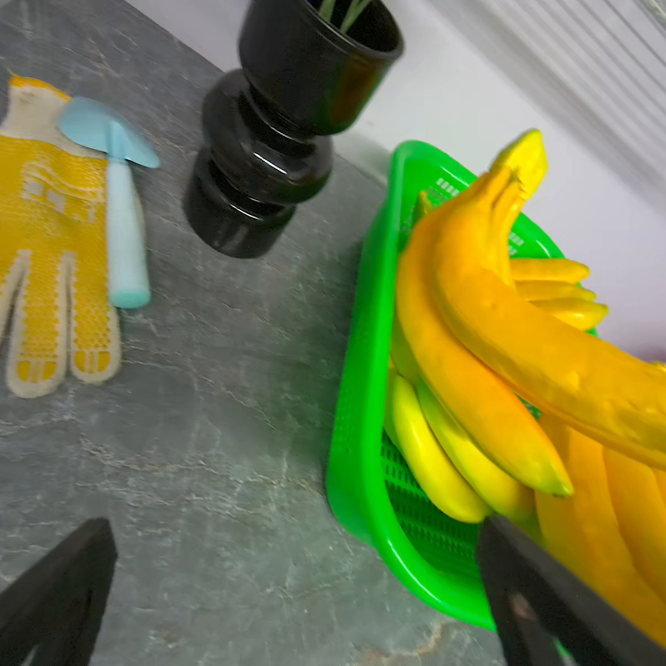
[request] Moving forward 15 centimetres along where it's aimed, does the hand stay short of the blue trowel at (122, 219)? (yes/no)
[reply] Yes.
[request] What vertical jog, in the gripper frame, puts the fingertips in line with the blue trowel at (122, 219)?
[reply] 3.5 centimetres up.
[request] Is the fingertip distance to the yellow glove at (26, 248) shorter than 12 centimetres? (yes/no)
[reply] No.
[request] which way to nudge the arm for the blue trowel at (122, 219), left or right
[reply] Left.
